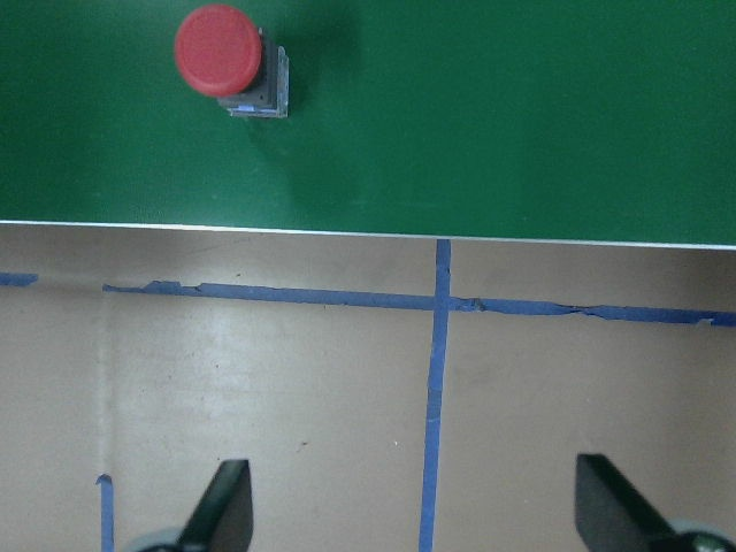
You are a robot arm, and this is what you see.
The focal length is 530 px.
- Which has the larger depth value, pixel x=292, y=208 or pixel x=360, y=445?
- pixel x=360, y=445
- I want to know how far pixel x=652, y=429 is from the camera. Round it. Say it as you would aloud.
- thirty-seven centimetres
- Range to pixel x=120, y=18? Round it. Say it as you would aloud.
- thirty-one centimetres
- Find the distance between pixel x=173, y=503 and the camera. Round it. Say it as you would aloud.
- forty-one centimetres
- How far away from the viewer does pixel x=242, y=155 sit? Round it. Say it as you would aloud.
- thirty-one centimetres
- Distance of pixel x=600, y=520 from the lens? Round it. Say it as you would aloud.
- thirteen centimetres
